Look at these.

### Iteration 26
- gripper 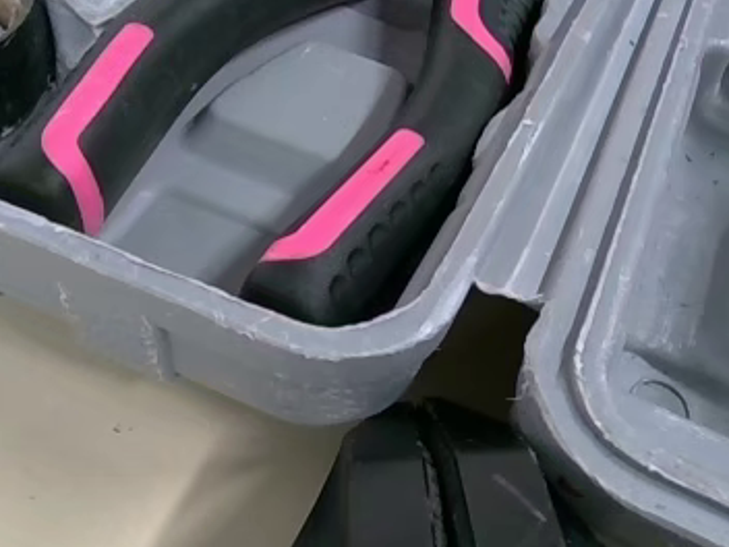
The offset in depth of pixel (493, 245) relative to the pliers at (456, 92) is -0.8 inches.
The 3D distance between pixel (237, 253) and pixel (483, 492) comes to 1.9 inches.
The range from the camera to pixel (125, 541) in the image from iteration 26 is 3.5 inches.

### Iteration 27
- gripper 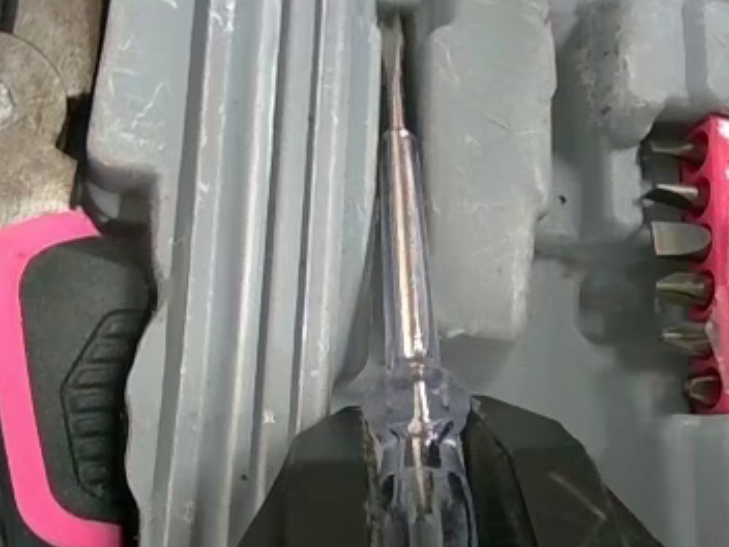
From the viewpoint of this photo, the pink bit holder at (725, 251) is 4.8 inches away.
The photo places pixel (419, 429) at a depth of 3.6 inches.
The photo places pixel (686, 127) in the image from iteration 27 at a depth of 5.2 inches.

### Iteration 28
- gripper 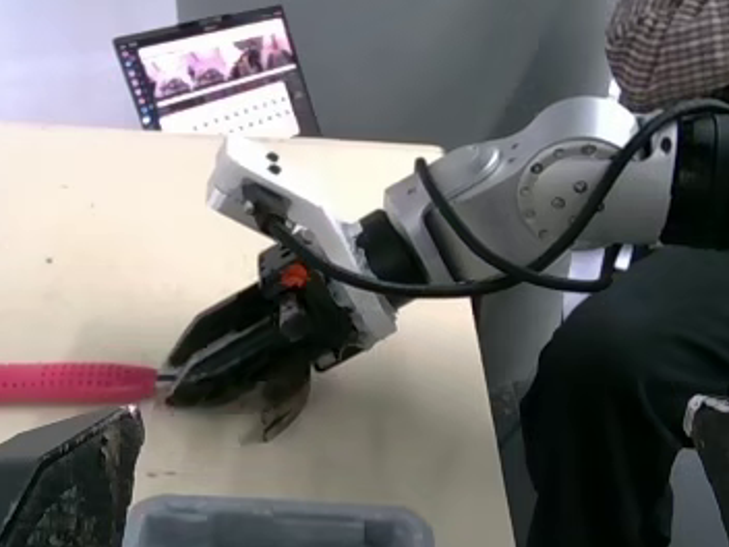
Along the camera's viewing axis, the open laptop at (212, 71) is 40.6 inches out.
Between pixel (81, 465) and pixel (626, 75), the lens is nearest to pixel (81, 465).

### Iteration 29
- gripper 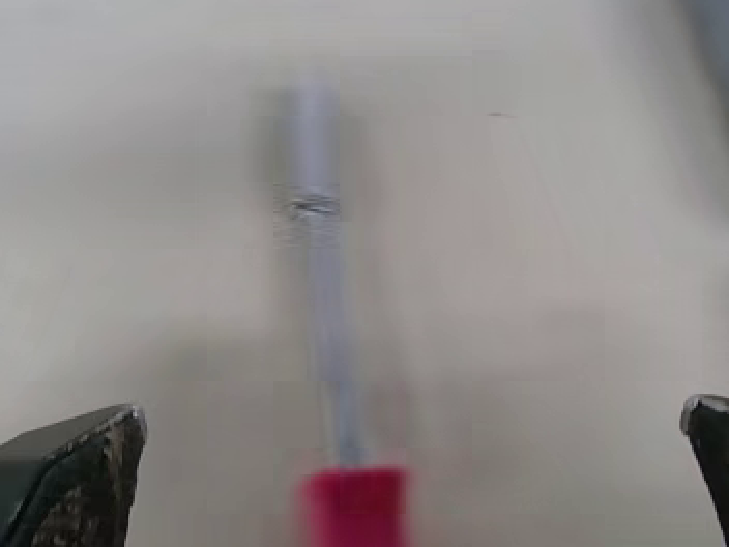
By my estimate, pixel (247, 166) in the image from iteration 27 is 4.2 inches from the camera.

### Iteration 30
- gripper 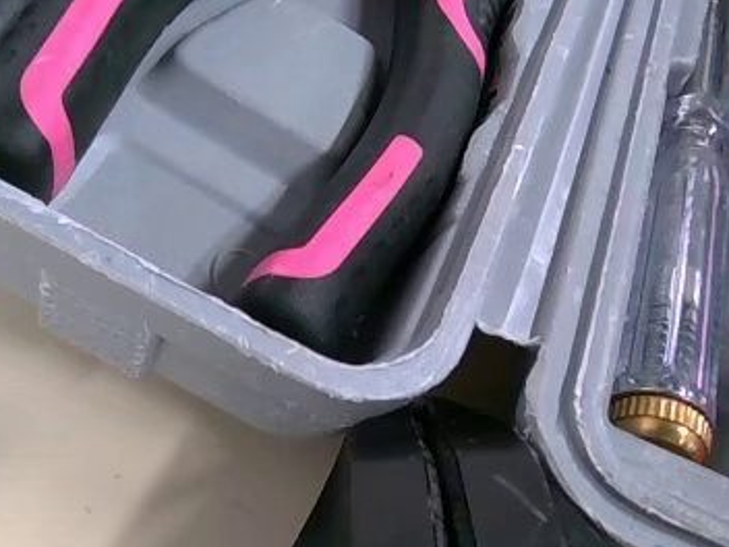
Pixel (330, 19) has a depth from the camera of 4.8 inches.
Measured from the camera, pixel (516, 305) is 3.3 inches away.
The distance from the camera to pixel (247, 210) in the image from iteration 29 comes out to 6.3 inches.
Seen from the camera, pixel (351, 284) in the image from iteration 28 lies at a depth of 13.8 inches.
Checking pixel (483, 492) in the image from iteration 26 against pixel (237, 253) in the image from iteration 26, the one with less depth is pixel (483, 492) in the image from iteration 26.
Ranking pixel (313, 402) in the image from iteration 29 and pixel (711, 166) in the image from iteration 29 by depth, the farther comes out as pixel (711, 166) in the image from iteration 29.
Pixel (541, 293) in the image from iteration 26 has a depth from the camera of 3.2 inches.
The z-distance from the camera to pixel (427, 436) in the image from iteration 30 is 3.2 inches.
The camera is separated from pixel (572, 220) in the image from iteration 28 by 13.3 inches.
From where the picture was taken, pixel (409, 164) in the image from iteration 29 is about 6.7 inches away.
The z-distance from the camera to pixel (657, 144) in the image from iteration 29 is 7.0 inches.
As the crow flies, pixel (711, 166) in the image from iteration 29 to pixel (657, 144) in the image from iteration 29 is 0.5 inches.
